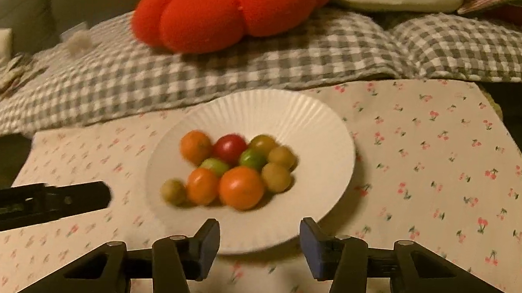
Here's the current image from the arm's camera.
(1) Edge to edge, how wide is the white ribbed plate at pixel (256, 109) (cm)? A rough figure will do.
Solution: approx. 20cm
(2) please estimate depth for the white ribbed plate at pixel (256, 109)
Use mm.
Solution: approx. 345mm
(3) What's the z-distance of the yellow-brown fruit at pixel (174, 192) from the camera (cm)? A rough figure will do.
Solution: approx. 26cm
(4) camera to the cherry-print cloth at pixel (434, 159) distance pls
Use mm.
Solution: approx. 275mm
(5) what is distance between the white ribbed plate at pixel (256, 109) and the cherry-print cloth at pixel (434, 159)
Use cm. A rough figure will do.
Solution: approx. 22cm
